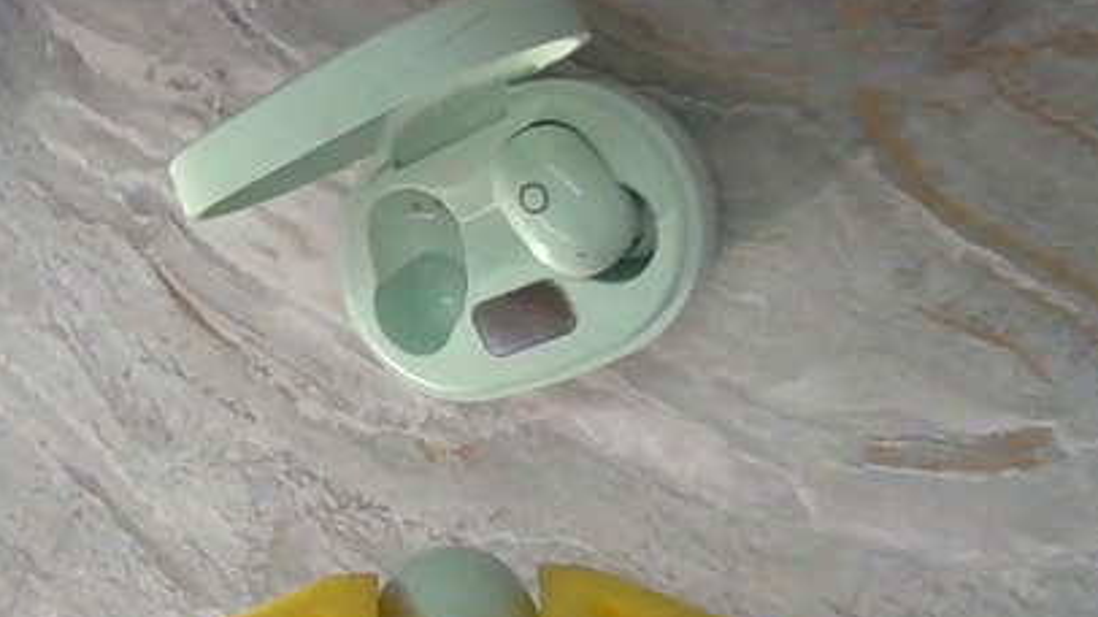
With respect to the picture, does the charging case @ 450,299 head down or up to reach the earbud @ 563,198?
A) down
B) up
B) up

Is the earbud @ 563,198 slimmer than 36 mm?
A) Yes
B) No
A) Yes

